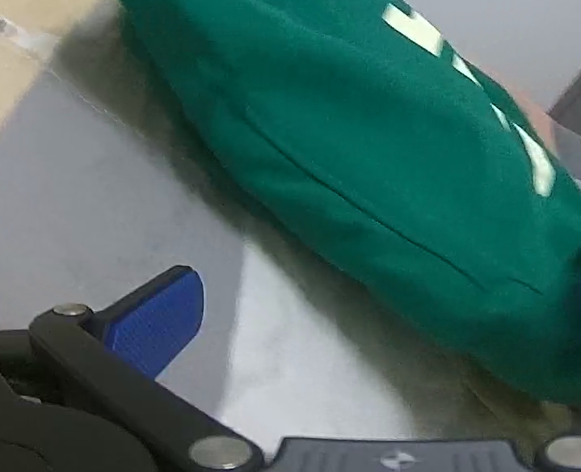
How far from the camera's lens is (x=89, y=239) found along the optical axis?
320mm

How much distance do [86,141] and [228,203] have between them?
0.327 feet

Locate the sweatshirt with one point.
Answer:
(354,110)

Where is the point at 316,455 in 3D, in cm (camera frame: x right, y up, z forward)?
(0.2, -2.6, 6.8)

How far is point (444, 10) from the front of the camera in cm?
168.3

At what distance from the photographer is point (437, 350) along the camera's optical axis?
1.319ft

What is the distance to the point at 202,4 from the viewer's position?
0.320 m

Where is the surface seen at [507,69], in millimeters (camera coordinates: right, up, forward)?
(700, 536, 1828)

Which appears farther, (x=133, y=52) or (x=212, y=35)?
(x=133, y=52)

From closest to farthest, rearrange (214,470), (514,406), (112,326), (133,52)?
1. (214,470)
2. (112,326)
3. (514,406)
4. (133,52)

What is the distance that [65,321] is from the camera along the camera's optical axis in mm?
103

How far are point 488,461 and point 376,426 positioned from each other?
0.918 ft

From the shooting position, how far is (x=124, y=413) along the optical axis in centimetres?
7.8

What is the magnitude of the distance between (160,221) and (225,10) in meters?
0.127

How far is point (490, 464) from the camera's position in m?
0.062

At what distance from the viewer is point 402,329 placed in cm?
39.8

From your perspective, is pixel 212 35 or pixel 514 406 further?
pixel 514 406

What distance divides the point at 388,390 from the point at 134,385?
0.955 feet
